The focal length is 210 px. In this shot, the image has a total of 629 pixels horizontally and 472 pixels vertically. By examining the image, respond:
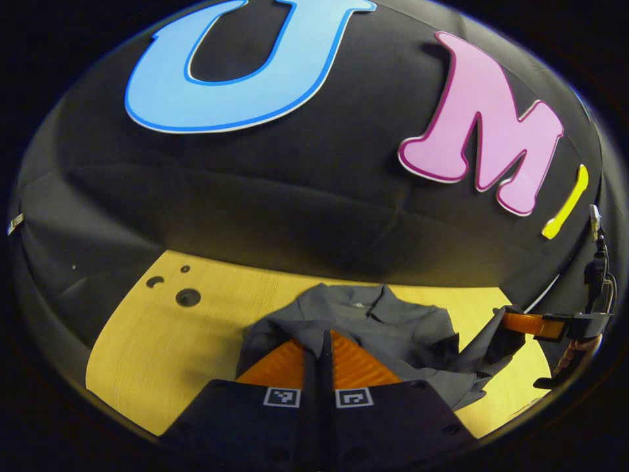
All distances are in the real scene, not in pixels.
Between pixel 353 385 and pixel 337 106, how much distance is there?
0.273m

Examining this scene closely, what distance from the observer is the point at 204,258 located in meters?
0.481

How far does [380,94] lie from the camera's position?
0.180 meters

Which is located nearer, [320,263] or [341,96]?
[341,96]

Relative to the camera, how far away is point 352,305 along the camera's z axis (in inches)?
16.23

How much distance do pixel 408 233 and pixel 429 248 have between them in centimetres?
7.8

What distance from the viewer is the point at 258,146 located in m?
0.233

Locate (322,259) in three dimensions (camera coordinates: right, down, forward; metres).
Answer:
(0.016, 0.054, 0.412)

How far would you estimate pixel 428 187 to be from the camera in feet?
0.862

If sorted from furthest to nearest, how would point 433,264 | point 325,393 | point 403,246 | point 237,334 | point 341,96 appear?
point 433,264, point 403,246, point 237,334, point 341,96, point 325,393

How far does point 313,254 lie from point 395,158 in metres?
0.247

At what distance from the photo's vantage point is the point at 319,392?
0.066 m

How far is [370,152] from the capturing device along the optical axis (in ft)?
0.774

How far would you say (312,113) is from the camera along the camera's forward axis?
202 millimetres

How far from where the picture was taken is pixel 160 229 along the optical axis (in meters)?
0.369

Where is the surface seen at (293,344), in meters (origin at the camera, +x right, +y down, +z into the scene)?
(-0.013, 0.076, 0.114)

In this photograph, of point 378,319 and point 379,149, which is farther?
point 378,319

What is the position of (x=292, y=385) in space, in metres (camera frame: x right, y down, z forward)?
(-0.010, 0.075, 0.070)

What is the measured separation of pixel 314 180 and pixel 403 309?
14.18 inches

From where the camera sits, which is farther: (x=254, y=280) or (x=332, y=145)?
(x=254, y=280)

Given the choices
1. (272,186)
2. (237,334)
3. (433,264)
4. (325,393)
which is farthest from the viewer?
(433,264)

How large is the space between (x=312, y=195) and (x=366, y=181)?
0.078 m

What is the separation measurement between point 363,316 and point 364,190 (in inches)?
11.02
